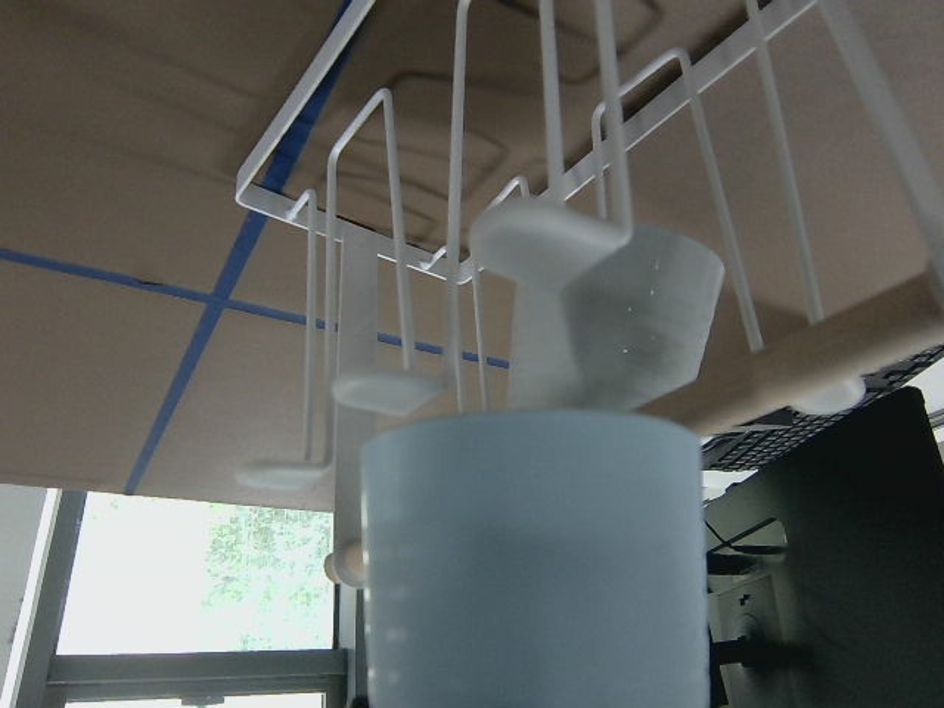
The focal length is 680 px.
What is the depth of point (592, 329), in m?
0.216
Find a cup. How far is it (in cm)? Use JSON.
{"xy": [536, 537], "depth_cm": 10.9}
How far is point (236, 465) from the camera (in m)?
0.644
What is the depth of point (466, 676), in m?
0.108
